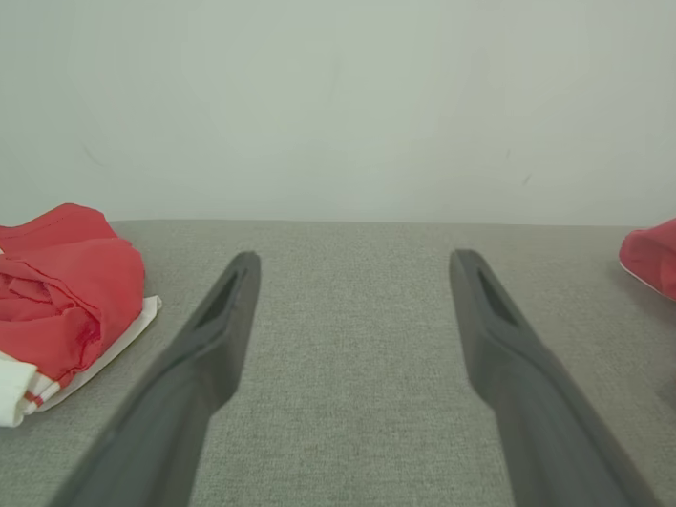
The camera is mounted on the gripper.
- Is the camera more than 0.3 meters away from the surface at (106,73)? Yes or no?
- Yes.
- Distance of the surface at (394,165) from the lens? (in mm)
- Around 628 millimeters.
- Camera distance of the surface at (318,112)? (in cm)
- 59.6 centimeters or so.
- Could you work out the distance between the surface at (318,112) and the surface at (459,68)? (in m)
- Roughly 0.184 meters in a straight line.
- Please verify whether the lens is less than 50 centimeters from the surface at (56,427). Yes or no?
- Yes.
